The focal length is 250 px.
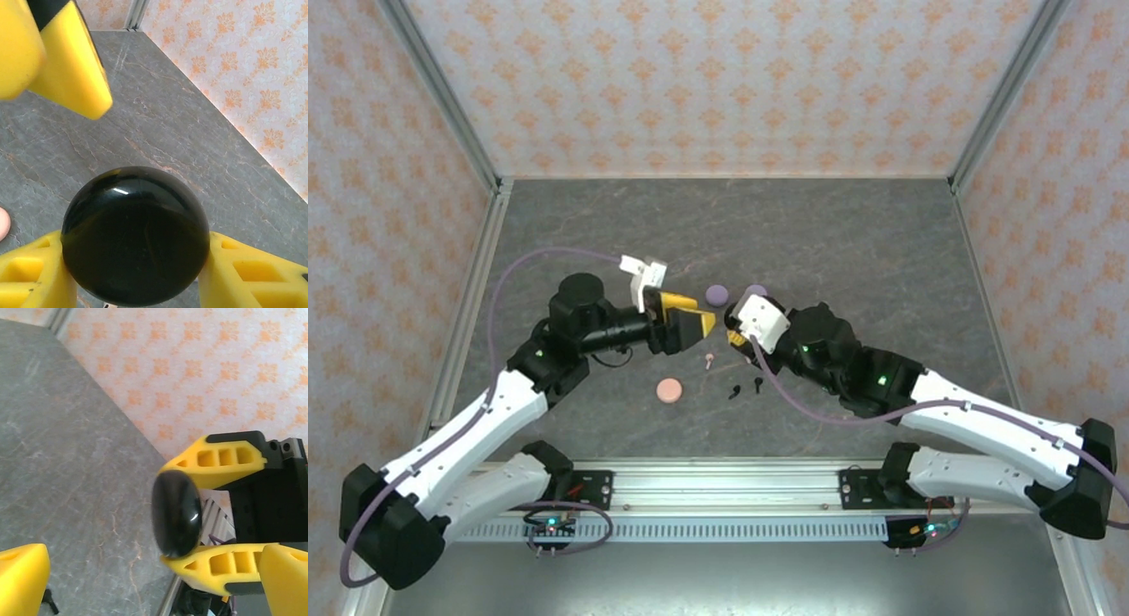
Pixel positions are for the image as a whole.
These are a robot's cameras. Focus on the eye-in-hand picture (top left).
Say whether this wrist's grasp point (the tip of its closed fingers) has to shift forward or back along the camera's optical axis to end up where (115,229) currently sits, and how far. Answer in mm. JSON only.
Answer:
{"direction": "back", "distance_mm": 20}

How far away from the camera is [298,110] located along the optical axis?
1.875 ft

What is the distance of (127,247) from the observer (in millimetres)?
75

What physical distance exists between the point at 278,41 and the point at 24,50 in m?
0.621

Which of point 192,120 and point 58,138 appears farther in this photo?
point 192,120

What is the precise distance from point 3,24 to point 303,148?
0.644 metres

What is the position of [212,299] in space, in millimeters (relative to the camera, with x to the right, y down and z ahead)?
(16, 40, 70)

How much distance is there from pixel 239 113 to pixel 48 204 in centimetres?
52.5

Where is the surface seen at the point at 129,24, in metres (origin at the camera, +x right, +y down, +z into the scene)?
(-0.081, -0.433, 0.825)

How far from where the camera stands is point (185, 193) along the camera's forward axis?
0.080m

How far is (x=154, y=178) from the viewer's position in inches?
3.07

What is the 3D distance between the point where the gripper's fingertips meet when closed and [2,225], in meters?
0.265

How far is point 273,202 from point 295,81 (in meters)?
0.266

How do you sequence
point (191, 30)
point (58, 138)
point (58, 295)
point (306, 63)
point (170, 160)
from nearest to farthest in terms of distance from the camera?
point (58, 295), point (58, 138), point (170, 160), point (306, 63), point (191, 30)

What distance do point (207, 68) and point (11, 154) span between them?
1.800 ft

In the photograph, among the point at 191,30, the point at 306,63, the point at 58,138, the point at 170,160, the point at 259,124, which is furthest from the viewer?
the point at 191,30

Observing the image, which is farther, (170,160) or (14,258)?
(170,160)

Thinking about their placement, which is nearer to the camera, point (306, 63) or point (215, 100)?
point (306, 63)

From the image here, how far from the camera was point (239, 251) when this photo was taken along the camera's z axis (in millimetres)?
77

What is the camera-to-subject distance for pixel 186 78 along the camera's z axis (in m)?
0.718

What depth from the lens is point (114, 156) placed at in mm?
441

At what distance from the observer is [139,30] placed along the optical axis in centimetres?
81.8

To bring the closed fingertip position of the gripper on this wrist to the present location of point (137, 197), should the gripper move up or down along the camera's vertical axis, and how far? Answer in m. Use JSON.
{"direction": "up", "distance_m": 0.022}

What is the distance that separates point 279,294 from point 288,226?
1.715 ft

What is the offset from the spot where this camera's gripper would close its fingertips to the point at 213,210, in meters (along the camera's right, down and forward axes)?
(0.112, 0.066, 0.365)

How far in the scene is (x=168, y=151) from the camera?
1.652 ft

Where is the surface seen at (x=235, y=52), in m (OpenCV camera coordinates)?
(0.203, -0.254, 0.633)
